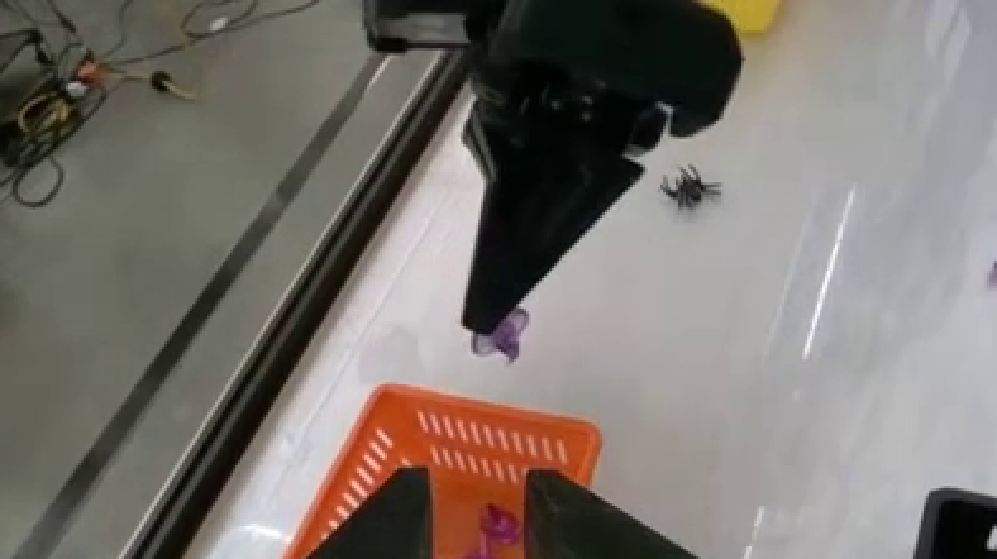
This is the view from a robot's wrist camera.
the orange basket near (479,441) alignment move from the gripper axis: 0.9 inches to the right; 4.3 inches down
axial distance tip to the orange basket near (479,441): 9.7 inches
